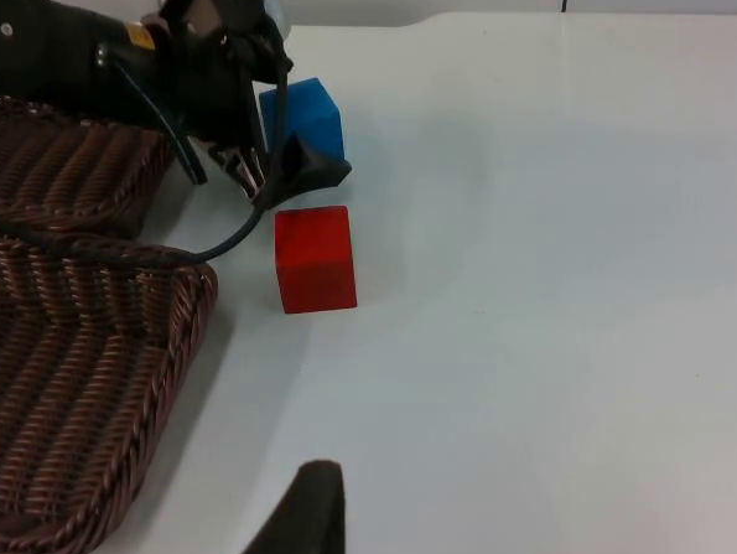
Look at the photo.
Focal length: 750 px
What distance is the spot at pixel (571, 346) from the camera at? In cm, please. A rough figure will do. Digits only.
47

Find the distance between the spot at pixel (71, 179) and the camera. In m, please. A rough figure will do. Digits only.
0.55

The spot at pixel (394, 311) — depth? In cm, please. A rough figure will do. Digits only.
49

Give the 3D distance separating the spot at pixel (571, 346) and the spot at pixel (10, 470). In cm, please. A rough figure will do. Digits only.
33

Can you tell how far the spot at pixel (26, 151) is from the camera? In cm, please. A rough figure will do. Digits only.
59

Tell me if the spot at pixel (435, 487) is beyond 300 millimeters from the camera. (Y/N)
Y

